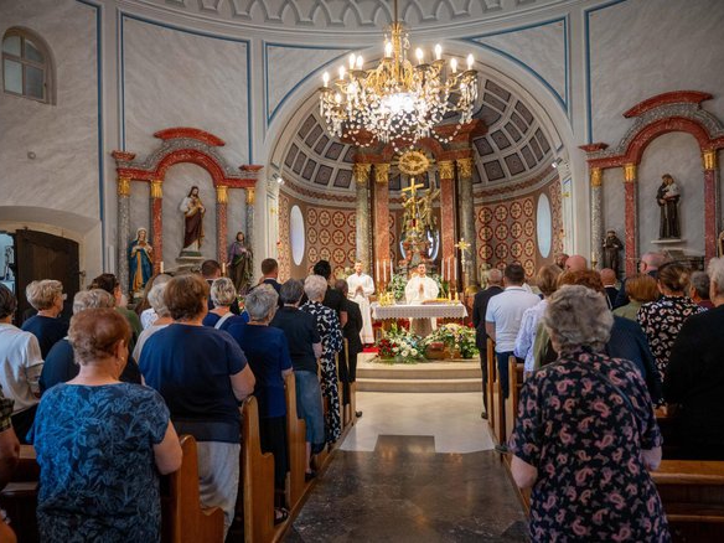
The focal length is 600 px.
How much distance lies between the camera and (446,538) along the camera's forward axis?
145 inches

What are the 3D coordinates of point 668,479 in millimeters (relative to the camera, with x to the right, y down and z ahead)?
(1194, 808, 2352)

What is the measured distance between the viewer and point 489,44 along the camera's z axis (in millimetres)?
11855

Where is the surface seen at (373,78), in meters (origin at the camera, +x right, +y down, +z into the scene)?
(0.16, -2.61, 8.13)

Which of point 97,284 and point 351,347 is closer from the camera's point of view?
point 97,284

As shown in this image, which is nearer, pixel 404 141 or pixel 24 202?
pixel 24 202

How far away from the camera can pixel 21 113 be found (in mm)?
9243

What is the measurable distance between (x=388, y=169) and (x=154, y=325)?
40.8ft

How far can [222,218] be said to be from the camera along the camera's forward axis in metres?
11.5

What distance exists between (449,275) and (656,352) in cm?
1045

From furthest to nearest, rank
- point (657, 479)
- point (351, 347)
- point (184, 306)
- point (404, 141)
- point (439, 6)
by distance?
1. point (404, 141)
2. point (439, 6)
3. point (351, 347)
4. point (184, 306)
5. point (657, 479)

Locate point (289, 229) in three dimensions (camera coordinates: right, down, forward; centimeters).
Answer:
(-175, -100, 1447)

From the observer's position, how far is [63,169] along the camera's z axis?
9794 mm

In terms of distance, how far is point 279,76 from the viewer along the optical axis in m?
12.1

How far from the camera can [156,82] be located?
35.9ft

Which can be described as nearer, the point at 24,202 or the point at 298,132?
the point at 24,202

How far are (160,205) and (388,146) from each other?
6.44 m

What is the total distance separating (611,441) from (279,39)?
11713 mm

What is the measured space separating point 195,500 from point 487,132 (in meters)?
13.7

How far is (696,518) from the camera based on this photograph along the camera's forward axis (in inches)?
95.1

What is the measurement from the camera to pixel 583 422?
1834 mm

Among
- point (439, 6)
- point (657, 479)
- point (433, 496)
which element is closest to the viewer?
point (657, 479)

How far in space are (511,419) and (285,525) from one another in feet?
6.35
